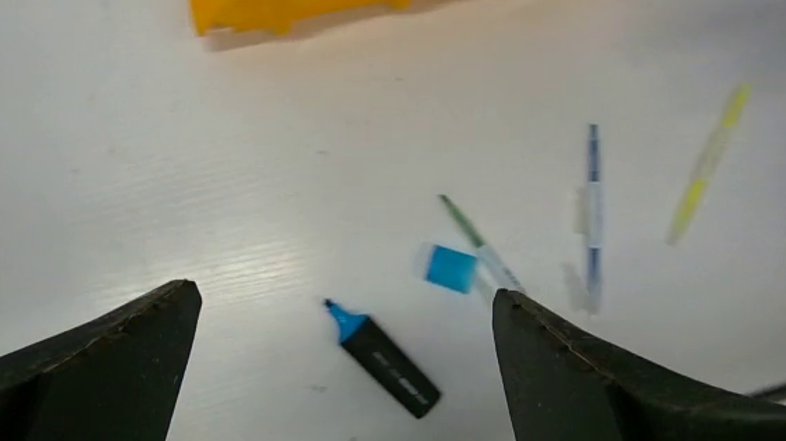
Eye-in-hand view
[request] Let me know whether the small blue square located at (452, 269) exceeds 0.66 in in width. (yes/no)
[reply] yes
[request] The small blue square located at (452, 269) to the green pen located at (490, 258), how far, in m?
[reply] I'd say 0.030 m.
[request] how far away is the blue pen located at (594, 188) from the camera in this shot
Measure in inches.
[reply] The blue pen located at (594, 188) sits about 15.6 in away.
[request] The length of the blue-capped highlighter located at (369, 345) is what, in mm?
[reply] close to 99 mm
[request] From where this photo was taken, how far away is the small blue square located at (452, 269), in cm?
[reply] It's about 37.0 cm away.
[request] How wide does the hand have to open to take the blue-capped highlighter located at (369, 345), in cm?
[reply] It's about 2.5 cm across.
